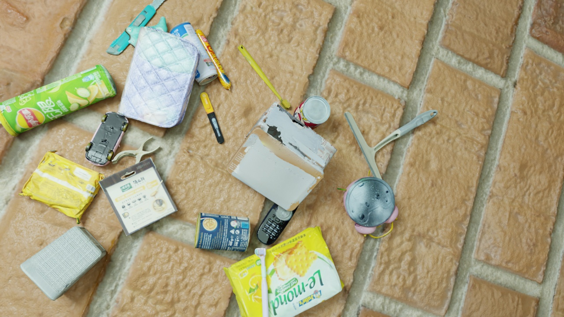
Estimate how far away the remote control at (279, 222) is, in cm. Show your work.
Edges: (258, 239), (296, 208)
Physical span across the line of sight ≈ 11.3 cm
Span in pixels = √((296 - 258)² + (239 - 208)²) = 49 px
Focal length ≈ 400 px
Distance = focal length · physical span / span in pixels = 400 · 11.3 / 49 = 92.2 cm
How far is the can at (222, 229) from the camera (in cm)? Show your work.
Edges: (196, 230), (250, 235)
Physical span across the line of sight ≈ 11.6 cm
Span in pixels = √((250 - 196)² + (235 - 230)²) = 54 px
Distance = focal length · physical span / span in pixels = 400 · 11.6 / 54 = 85.9 cm
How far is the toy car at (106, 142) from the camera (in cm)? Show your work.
Edges: (119, 113), (92, 164)
Physical span across the line of sight ≈ 12.0 cm
Span in pixels = √((119 - 92)² + (164 - 113)²) = 58 px
Distance = focal length · physical span / span in pixels = 400 · 12.0 / 58 = 82.8 cm
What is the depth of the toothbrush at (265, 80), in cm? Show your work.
Edges: (238, 46), (289, 109)
Physical span across the line of sight ≈ 19.3 cm
Span in pixels = √((289 - 238)² + (109 - 46)²) = 81 px
Distance = focal length · physical span / span in pixels = 400 · 19.3 / 81 = 95.3 cm
